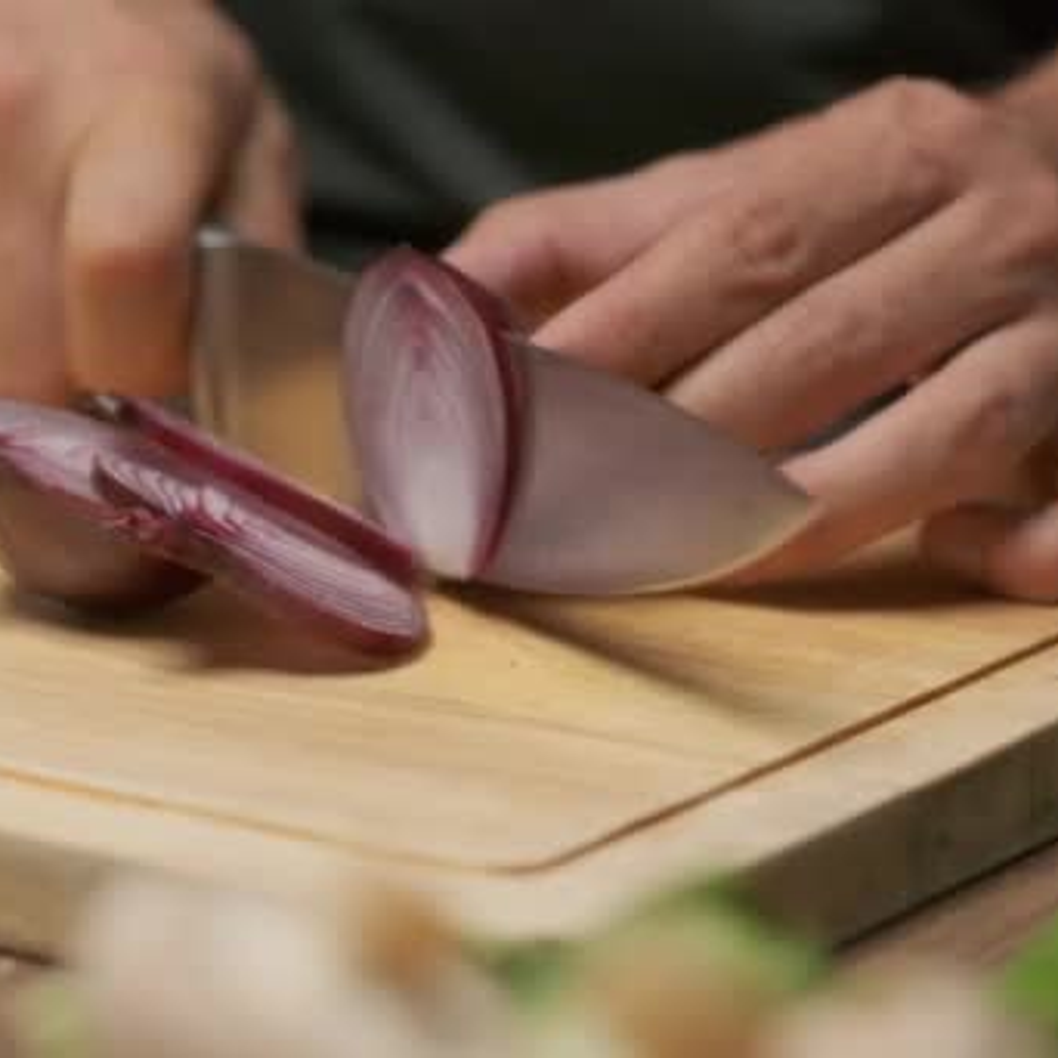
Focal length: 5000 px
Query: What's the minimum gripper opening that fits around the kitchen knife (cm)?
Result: 3.8cm.
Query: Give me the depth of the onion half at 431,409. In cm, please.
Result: 79.3cm.
